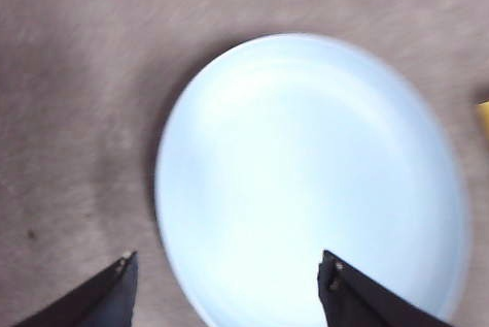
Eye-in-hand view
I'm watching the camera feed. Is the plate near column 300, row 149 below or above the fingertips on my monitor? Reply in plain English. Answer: The plate near column 300, row 149 appears above the fingertips in the image.
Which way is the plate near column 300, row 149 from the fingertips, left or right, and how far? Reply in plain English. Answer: For the plate near column 300, row 149: 44mm right.
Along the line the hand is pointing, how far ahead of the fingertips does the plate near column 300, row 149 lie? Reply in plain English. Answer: Roughly 177mm.
